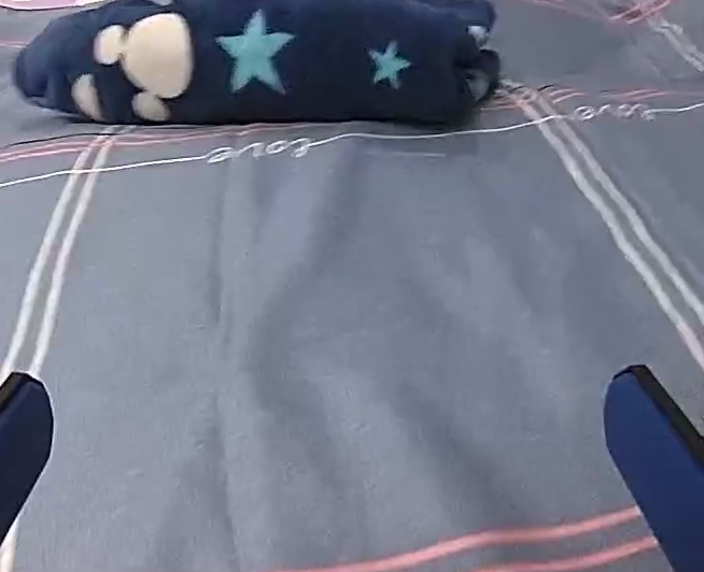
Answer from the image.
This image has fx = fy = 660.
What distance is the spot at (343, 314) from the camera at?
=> 29.8 centimetres.
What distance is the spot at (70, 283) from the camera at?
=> 31.6 centimetres.
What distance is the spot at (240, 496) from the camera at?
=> 23.0 centimetres.
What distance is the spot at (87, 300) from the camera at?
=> 30.6 centimetres.
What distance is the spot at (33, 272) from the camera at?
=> 32.3 centimetres.
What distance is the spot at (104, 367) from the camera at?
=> 27.4 centimetres.
